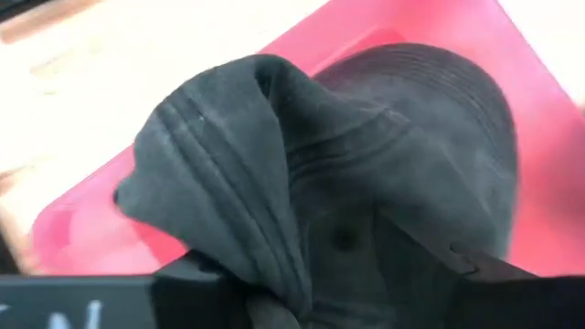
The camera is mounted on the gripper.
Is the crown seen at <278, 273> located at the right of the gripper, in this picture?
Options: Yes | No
No
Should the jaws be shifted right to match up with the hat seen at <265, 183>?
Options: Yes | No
No
